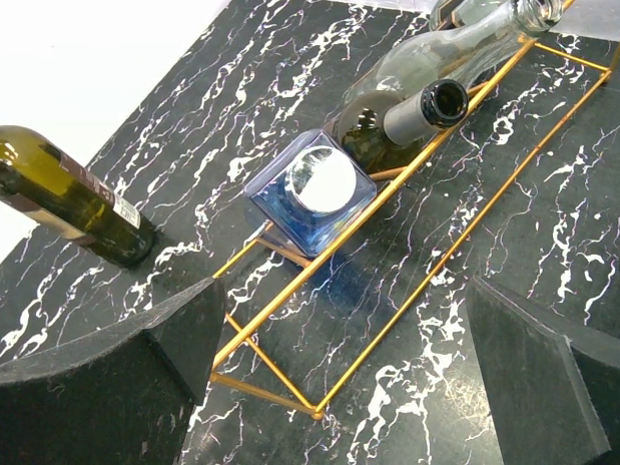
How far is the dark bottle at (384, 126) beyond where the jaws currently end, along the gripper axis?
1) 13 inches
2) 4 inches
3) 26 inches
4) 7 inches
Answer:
4
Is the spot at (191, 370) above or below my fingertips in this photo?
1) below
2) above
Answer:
1
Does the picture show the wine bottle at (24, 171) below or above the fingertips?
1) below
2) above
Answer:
2
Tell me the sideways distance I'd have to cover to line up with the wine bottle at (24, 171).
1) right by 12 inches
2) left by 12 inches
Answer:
2
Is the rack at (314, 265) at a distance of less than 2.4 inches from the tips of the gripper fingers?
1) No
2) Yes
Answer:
1
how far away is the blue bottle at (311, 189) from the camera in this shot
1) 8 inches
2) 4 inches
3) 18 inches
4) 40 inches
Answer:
1
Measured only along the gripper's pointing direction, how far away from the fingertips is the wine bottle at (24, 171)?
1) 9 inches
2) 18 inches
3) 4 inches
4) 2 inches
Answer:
1
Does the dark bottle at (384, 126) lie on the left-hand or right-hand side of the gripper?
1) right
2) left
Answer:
1
